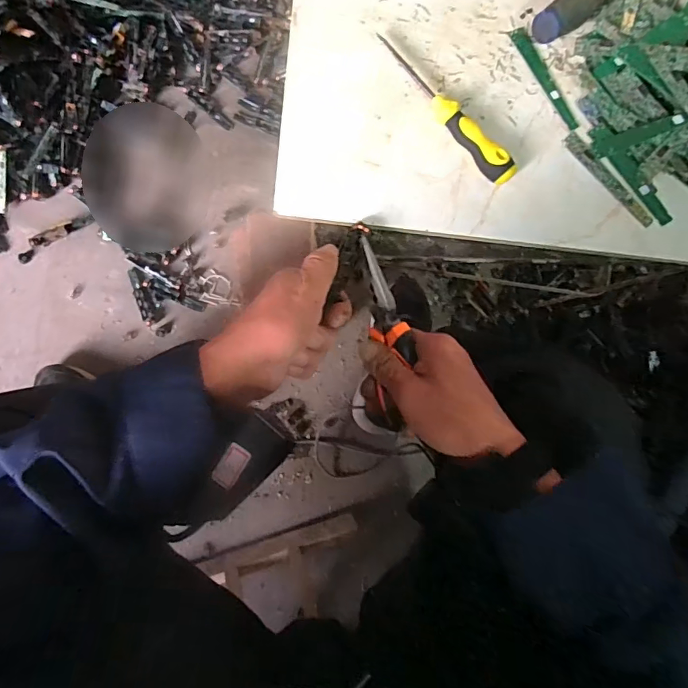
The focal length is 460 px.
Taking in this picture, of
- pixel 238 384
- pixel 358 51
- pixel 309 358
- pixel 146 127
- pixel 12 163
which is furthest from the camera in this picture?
pixel 146 127

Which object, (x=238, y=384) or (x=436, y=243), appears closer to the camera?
(x=238, y=384)

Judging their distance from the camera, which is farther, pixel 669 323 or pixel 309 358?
pixel 669 323

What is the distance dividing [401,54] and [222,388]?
0.996ft

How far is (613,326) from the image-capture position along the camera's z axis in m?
0.789

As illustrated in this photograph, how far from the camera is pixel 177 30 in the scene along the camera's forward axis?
2.367 ft

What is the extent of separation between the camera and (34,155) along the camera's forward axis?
666 mm

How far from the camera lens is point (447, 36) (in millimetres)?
373

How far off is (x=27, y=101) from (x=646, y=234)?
840 mm

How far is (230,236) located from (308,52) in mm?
459

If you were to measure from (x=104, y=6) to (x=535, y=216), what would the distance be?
0.738 metres

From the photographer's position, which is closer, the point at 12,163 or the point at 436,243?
the point at 436,243

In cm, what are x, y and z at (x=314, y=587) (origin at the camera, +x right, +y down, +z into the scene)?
(-4.6, 35.5, 69.2)

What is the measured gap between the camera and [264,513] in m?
0.720

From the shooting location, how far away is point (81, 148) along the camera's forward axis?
0.699 meters

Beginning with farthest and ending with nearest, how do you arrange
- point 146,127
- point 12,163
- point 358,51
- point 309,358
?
point 146,127 → point 12,163 → point 358,51 → point 309,358

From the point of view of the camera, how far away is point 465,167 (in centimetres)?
37.1

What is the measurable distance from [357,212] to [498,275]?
55.0 centimetres

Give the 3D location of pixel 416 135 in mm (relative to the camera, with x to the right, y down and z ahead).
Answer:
(58, -170, 367)

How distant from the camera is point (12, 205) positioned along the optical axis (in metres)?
0.670

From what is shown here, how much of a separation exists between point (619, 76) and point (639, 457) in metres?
0.539

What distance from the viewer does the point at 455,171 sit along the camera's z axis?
370 mm

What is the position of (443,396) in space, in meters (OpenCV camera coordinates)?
(0.065, 0.034, 0.316)
